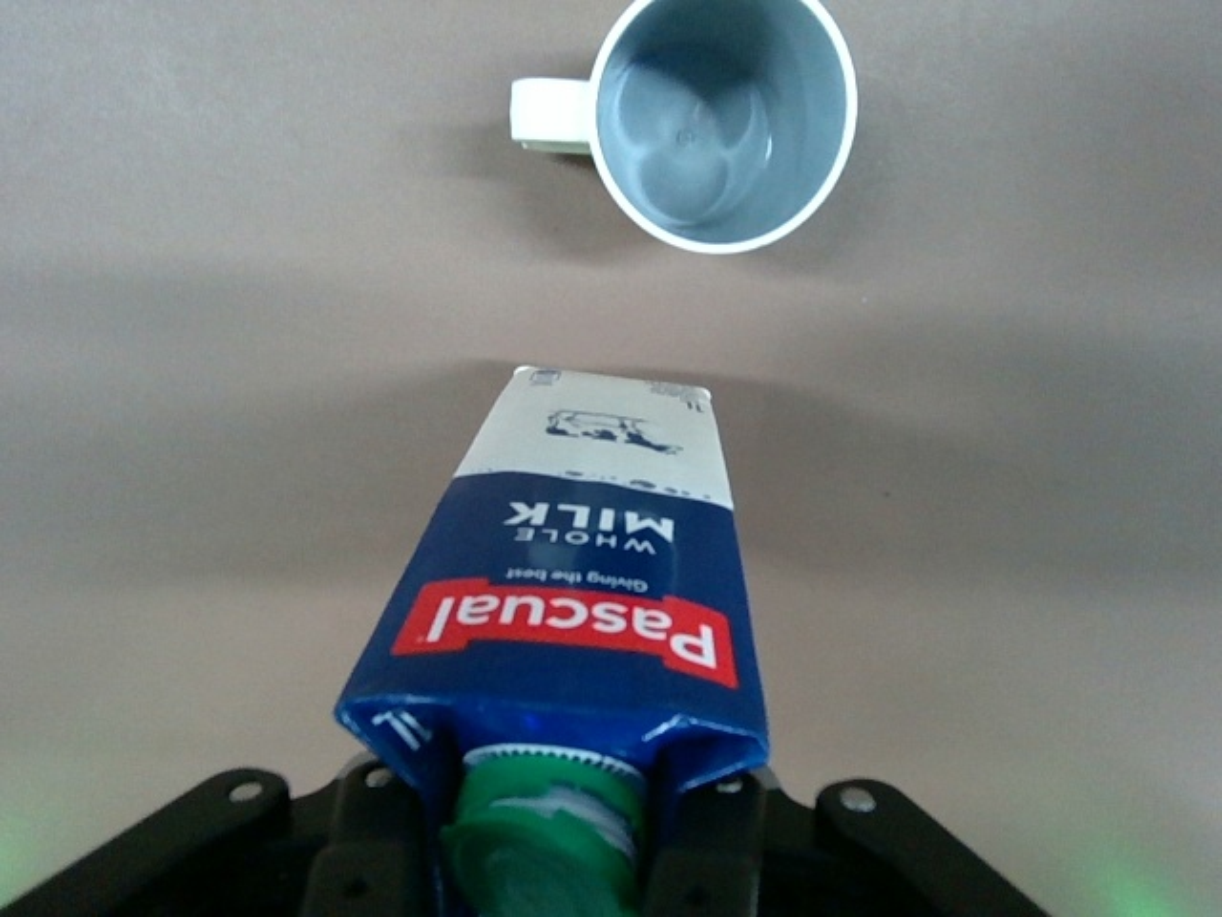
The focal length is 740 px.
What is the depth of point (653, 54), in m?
0.29
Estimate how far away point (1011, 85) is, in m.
0.31
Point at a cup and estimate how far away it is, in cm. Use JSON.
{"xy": [715, 109], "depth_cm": 30.6}
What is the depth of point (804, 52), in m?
0.24
